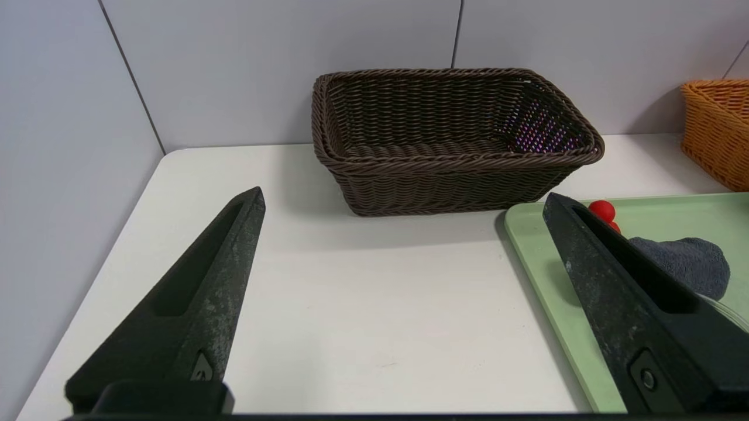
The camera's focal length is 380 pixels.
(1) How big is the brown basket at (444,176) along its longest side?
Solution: 29.3 cm
